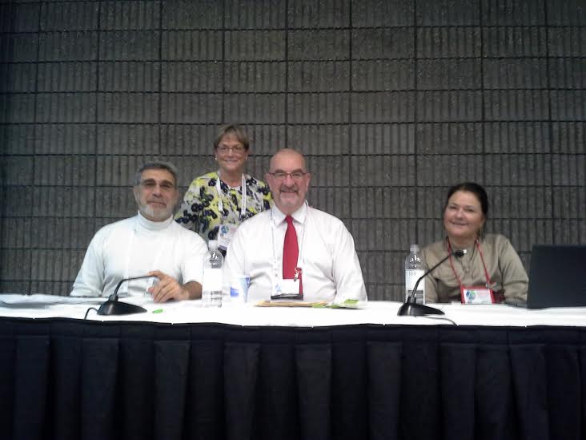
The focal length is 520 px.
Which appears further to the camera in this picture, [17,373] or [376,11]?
[376,11]

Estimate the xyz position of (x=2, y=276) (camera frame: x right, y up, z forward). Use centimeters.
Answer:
(-239, -46, 431)

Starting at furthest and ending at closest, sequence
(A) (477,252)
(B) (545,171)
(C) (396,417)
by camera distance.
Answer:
(B) (545,171) → (A) (477,252) → (C) (396,417)

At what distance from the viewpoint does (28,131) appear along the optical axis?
4.39 metres

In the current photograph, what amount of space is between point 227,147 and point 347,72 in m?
1.42

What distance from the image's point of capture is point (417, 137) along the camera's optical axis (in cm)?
424

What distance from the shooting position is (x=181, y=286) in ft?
8.02

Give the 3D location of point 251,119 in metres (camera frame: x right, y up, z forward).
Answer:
(-0.34, 0.83, 4.30)

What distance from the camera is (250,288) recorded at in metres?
2.83

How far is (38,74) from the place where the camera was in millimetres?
4395

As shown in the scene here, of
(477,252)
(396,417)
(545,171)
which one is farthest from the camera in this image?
(545,171)

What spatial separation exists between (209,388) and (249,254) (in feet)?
4.36

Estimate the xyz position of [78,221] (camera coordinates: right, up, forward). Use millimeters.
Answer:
(-1767, -13, 4316)

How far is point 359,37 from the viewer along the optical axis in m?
4.28

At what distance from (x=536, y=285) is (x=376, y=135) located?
252cm

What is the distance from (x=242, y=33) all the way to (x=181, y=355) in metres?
3.42

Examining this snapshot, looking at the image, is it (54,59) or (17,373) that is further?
(54,59)

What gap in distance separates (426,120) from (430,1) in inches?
38.6

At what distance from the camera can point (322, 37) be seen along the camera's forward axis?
169 inches

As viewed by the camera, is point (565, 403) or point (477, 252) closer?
point (565, 403)

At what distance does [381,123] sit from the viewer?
426 centimetres

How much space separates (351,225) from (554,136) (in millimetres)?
1750

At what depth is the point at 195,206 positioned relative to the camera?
11.1ft
